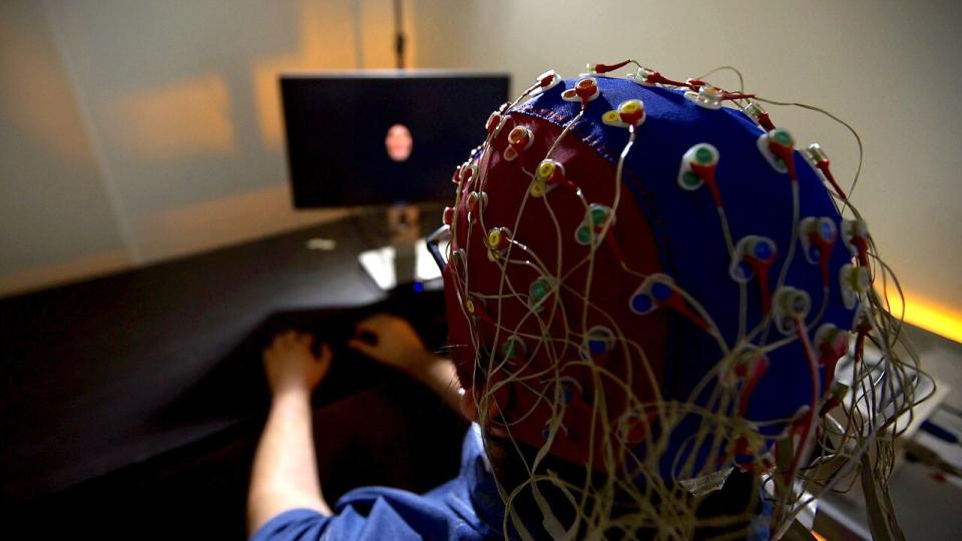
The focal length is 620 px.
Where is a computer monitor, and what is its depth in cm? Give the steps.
Location: (383, 132)
Edge pixels: (289, 152), (505, 100)
Size in the image = sqrt((505 - 289)**2 + (152 - 100)**2) = 222 px
Real size ~ 51.1 cm
Distance = focal length * real size / size in the image = 620 * 51.1 / 222 = 142.7 cm
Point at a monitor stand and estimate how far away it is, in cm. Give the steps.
Location: (401, 252)
Edge pixels: (396, 287), (409, 204)
Size in the image = sqrt((409 - 396)**2 + (287 - 204)**2) = 84 px
Real size ~ 21.2 cm
Distance = focal length * real size / size in the image = 620 * 21.2 / 84 = 156.5 cm
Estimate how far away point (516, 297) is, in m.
0.70
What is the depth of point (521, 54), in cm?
161.0
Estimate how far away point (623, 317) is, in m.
0.66
